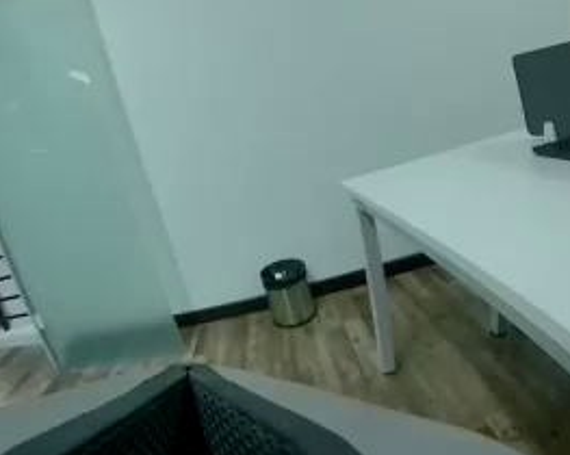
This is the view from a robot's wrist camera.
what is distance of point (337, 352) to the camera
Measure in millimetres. The camera is 1455 millimetres from point (337, 352).
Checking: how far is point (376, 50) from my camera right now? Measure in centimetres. It's 161.9 centimetres away.
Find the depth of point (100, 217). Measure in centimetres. About 142.5 centimetres.
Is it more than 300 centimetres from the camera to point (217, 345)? nope
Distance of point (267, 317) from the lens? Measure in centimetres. Somewhere near 184.6 centimetres.
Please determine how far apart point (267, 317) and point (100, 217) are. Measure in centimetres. Around 105.3 centimetres, point to point.
